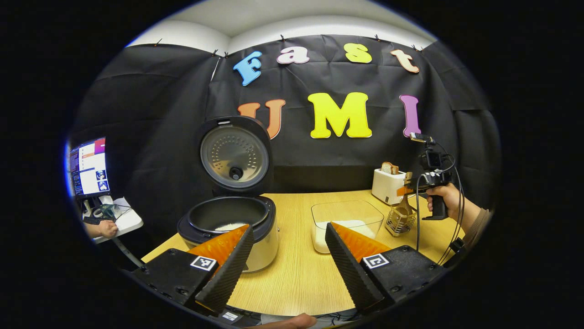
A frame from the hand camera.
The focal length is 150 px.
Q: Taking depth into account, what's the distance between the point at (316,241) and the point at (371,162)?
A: 58.4 centimetres or so.
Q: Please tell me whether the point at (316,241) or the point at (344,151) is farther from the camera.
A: The point at (344,151) is deeper.
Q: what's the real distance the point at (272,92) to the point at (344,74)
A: That's roughly 44.7 centimetres.
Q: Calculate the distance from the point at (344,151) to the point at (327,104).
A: 30.0 centimetres or so.
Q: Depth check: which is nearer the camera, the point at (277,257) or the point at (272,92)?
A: The point at (277,257) is closer.
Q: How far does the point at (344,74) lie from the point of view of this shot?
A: Around 63.5 centimetres.
